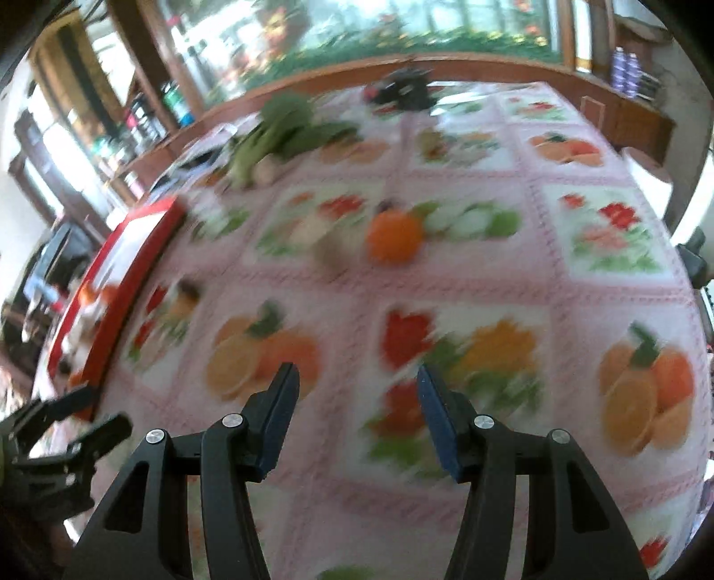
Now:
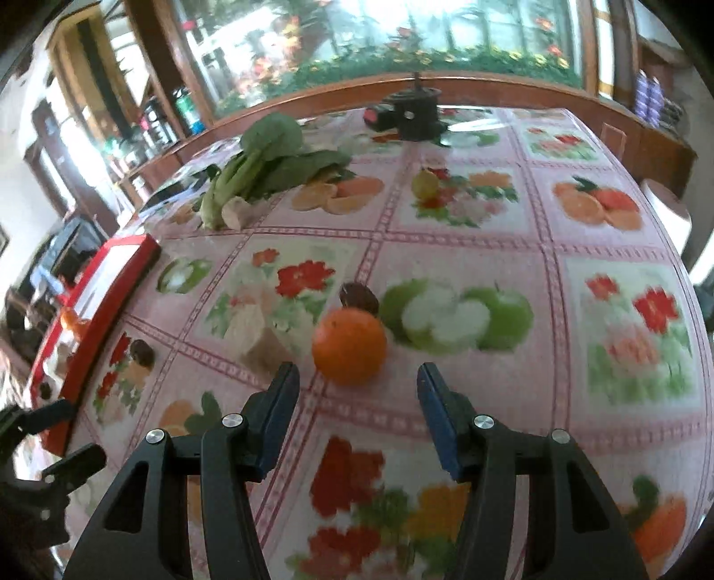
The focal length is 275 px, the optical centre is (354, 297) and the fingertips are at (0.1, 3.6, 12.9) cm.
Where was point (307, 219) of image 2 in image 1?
[332, 170]
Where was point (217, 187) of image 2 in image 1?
[242, 153]
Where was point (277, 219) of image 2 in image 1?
[305, 172]
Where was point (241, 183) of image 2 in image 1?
[267, 147]
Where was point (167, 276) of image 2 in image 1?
[202, 230]
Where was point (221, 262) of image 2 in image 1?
[259, 207]
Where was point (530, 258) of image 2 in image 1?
[514, 185]
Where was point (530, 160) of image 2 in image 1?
[510, 121]
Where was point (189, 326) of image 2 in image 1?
[236, 258]
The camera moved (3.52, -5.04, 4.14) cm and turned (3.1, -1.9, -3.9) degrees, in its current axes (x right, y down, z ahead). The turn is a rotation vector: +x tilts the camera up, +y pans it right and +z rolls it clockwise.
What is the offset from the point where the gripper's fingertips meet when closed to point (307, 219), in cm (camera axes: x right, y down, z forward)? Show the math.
In image 1: (332, 170)
Lens distortion: small
Without the rotation = (332, 170) rotated by (-3.1, 1.9, 3.9) degrees = (350, 187)
Shift in x = 350 - 307 = 43 px
Pixels from centre = 350 - 354 = -4 px
Depth = (focal length · move right - pixels from centre · move ahead) / shift = (275 · 3.52 - (-4) · 4.14) / 43 = (968 - (-16.56)) / 43 = 984.56 / 43 = 22.9 cm
Right of the camera ≈ -4.1 cm
Down from the camera ≈ -6.7 cm
From the fingertips = (right, down, depth) - fingertips = (-4.1, -6.7, 22.9) - (0.1, 3.6, 12.9) = (-4.2, -10.3, 10.0) cm
Would closing now pinch that exact spot? no
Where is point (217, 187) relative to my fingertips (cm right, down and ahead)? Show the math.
In image 1: (242, 153)
Lens distortion: too large to triangulate
Depth by eye ≈ 25.3 cm
Right of the camera ≈ -14.9 cm
Down from the camera ≈ -11.9 cm
From the fingertips = (right, down, depth) - fingertips = (-14.9, -11.9, 25.3) - (0.1, 3.6, 12.9) = (-15.0, -15.5, 12.4) cm
Would closing now pinch that exact spot? no
